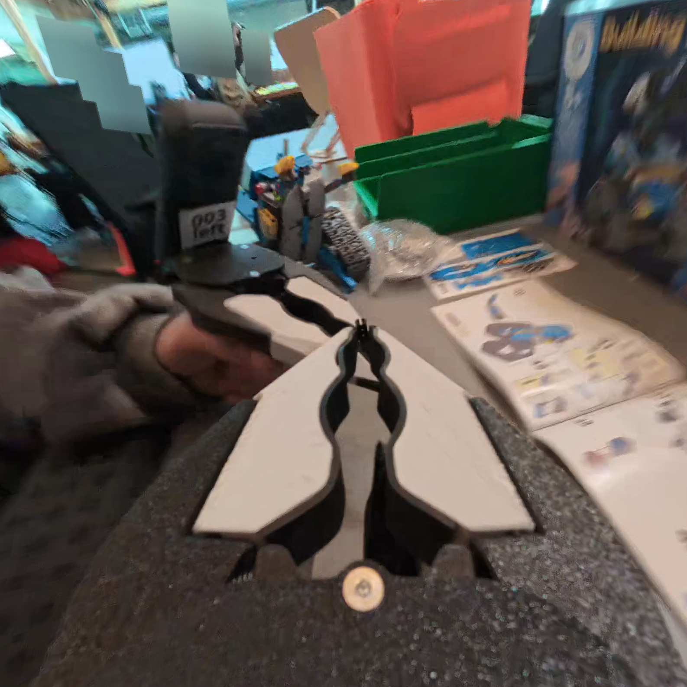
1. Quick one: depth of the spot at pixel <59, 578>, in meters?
About 0.208 m.
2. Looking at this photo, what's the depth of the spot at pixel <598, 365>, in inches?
Estimated at 10.2 in.
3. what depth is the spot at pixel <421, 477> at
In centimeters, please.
7.0 cm from the camera.
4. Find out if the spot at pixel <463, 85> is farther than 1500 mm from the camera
No.
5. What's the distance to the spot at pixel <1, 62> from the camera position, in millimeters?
I'd estimate 4479 mm.
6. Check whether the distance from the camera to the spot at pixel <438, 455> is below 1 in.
No.
